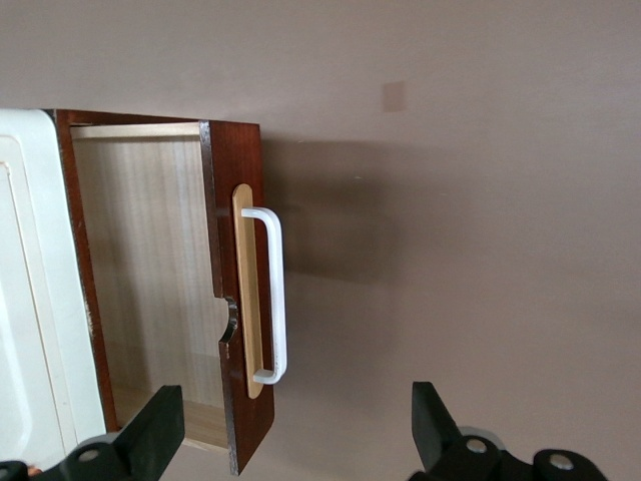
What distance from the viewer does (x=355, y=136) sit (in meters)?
0.426

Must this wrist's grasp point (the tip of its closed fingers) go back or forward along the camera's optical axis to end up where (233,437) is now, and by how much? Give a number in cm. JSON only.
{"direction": "forward", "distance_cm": 20.8}

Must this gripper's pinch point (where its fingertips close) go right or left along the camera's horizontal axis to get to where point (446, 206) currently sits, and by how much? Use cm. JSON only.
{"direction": "right", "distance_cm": 14.2}

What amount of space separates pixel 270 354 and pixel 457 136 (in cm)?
28.7

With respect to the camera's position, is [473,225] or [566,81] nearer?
[566,81]

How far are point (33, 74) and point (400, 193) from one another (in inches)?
22.69

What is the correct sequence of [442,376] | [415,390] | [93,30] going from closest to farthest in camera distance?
[415,390], [442,376], [93,30]

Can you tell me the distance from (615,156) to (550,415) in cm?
28.1

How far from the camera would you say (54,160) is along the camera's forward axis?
12.50 inches

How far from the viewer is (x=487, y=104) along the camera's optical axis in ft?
1.216

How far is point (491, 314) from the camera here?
424 mm

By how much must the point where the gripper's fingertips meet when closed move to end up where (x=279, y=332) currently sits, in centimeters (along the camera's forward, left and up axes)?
(19.6, 2.8, -2.8)

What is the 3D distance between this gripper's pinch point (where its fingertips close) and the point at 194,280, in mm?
270

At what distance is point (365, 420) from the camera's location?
525 millimetres

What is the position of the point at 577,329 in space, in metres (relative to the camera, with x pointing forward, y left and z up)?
(0.395, -0.260, -0.085)

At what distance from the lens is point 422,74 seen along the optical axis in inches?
15.15

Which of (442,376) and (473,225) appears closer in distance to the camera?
(473,225)

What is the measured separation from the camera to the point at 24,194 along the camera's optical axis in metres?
0.301

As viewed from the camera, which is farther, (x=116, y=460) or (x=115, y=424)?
(x=115, y=424)

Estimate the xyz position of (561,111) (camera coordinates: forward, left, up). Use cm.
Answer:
(35.1, -21.6, 12.2)

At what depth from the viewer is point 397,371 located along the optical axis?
48.7cm

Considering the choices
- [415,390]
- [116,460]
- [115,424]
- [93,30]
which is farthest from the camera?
[93,30]

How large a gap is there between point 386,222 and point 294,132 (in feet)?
0.487

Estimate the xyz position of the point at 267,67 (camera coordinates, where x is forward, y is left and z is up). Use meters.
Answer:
(0.442, 0.063, 0.203)

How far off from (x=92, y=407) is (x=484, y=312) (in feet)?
1.360

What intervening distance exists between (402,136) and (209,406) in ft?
1.216

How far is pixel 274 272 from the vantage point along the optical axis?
13.38 inches
